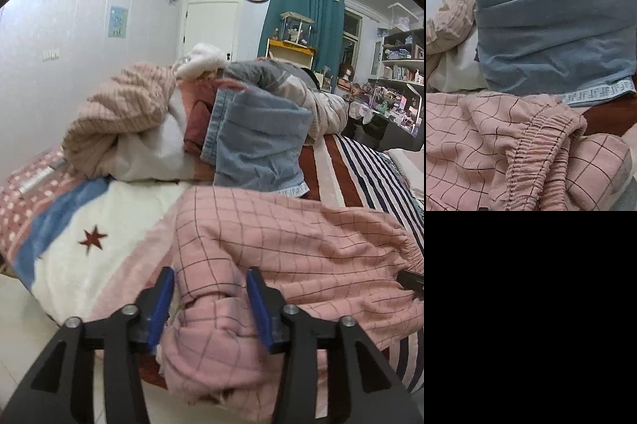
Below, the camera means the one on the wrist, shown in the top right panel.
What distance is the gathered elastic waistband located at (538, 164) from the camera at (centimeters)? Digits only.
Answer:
9.8
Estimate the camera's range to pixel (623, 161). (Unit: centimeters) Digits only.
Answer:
12.5
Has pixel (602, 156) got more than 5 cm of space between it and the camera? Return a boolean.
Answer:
True
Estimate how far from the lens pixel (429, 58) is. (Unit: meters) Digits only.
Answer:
0.539
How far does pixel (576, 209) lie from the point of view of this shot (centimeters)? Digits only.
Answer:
10.4
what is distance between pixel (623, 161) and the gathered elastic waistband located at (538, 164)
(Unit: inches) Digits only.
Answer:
2.3
